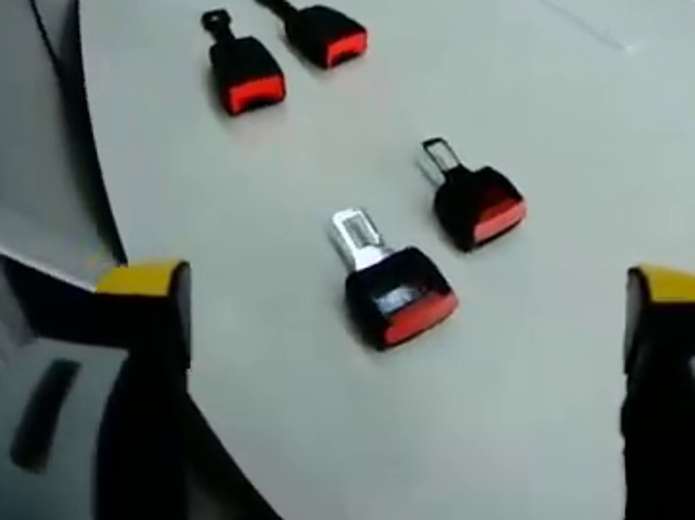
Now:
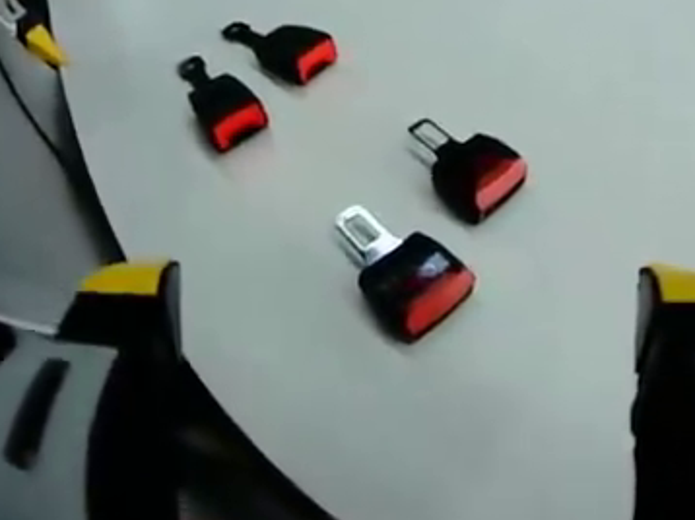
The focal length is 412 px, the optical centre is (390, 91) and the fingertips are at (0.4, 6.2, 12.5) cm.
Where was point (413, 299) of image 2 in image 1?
[396, 311]
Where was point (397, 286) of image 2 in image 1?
[382, 295]
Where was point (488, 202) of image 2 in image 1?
[484, 235]
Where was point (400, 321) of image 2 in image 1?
[379, 330]
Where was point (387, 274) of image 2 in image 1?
[374, 282]
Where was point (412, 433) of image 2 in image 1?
[368, 440]
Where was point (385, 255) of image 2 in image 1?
[376, 262]
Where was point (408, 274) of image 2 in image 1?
[395, 286]
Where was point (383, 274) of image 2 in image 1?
[371, 281]
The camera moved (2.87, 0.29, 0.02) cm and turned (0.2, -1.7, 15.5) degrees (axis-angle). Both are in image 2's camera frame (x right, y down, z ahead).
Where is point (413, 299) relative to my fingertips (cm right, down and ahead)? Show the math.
In image 1: (396, 311)
Lens distortion: too large to triangulate
Estimated depth ≈ 18.8 cm
Right of the camera ≈ 1.2 cm
Down from the camera ≈ 10.5 cm
Offset = (right, down, depth) - fingertips = (1.2, 10.5, 18.8) - (0.4, 6.2, 12.5) = (0.8, 4.3, 6.3) cm
Would the fingertips close on that exact spot? no
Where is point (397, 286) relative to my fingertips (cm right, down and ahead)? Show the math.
In image 1: (382, 295)
Lens distortion: too large to triangulate
Estimated depth ≈ 19.4 cm
Right of the camera ≈ 0.3 cm
Down from the camera ≈ 9.9 cm
Offset = (right, down, depth) - fingertips = (0.3, 9.9, 19.4) - (0.4, 6.2, 12.5) = (-0.1, 3.7, 6.9) cm
Would the fingertips close on that exact spot? no
